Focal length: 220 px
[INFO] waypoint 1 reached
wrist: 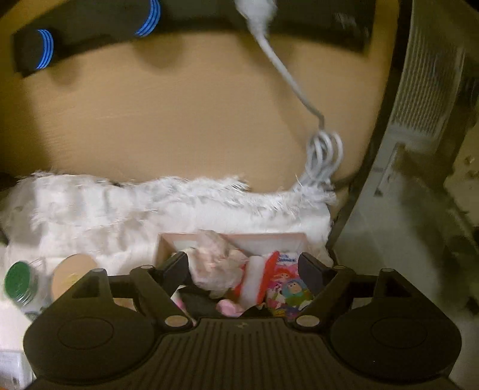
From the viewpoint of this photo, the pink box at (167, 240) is 273 millimetres away.
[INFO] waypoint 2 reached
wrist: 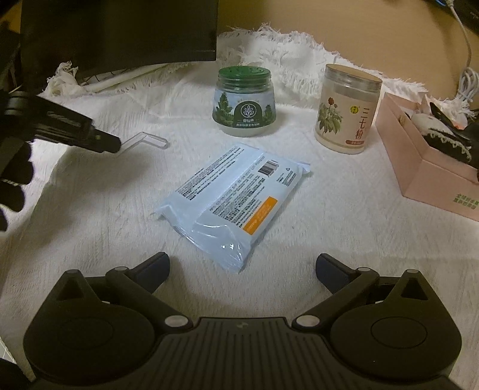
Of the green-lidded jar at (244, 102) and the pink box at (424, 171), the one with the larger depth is the green-lidded jar.
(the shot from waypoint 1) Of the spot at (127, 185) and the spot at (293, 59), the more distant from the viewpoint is the spot at (127, 185).
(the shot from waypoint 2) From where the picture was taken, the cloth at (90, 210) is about 179 millimetres away.
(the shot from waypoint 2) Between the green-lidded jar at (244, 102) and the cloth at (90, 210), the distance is 202 millimetres.
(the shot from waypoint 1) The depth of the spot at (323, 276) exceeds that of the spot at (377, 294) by 31 millimetres.
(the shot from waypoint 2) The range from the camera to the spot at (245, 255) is 152 millimetres.
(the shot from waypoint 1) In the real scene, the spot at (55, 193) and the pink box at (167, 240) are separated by 209 millimetres, point to point.
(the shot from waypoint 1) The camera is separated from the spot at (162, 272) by 96 millimetres.
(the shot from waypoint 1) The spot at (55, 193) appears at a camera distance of 259 millimetres.
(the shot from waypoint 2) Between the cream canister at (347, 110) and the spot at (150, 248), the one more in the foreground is the spot at (150, 248).
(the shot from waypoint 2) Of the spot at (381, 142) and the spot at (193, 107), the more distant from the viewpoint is the spot at (193, 107).
